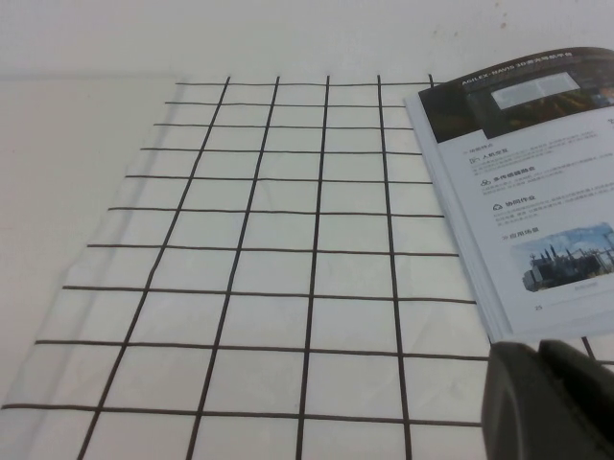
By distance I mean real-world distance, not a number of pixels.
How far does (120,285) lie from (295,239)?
0.376ft

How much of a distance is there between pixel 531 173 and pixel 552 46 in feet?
0.718

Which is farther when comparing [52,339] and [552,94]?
[552,94]

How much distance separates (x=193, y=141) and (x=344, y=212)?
0.533 ft

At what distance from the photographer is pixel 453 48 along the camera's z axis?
0.569 metres

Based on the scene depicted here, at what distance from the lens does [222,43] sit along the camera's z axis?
0.578 metres

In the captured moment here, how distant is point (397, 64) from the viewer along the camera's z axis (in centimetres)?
58.2

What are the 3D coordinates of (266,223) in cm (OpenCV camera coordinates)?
(-2.6, -1.0, 40.0)

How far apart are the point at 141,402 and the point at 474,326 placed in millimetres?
181

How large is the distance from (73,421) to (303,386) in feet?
0.370

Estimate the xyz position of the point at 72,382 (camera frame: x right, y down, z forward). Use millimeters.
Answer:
(-119, 75, 301)

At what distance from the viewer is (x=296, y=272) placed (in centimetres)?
36.1

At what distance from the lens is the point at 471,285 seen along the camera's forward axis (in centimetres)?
34.8

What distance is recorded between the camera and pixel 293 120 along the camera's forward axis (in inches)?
20.45

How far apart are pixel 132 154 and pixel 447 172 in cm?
25.2

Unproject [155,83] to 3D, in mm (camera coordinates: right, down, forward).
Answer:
(-148, -155, 583)

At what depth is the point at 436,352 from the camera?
309mm

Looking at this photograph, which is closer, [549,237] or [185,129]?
[549,237]

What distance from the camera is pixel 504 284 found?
0.341 meters

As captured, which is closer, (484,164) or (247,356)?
(247,356)

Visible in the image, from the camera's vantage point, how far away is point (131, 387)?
297 mm
